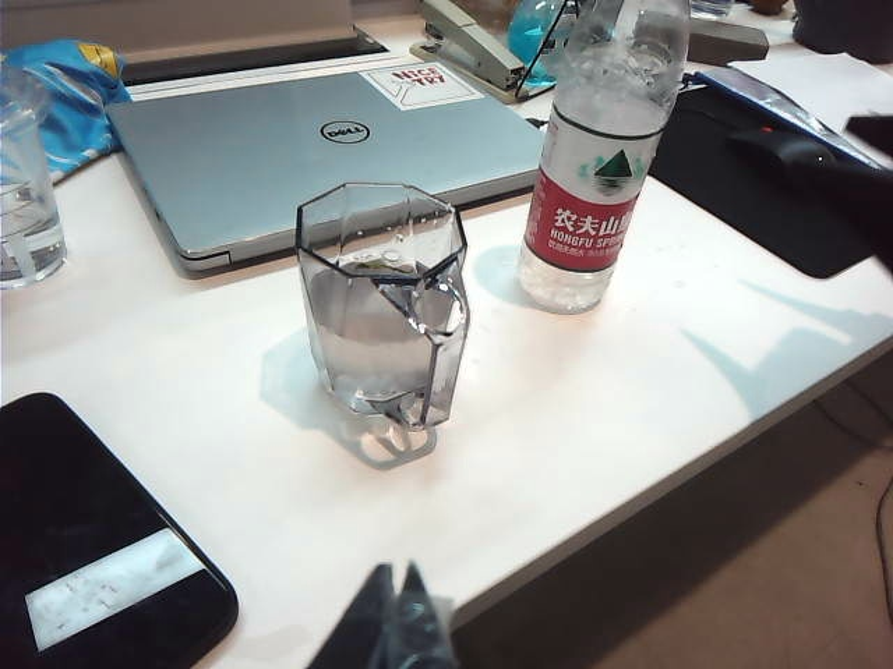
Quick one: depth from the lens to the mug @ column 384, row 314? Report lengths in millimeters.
roughly 277 mm
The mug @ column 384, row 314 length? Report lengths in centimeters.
roughly 13.2 cm
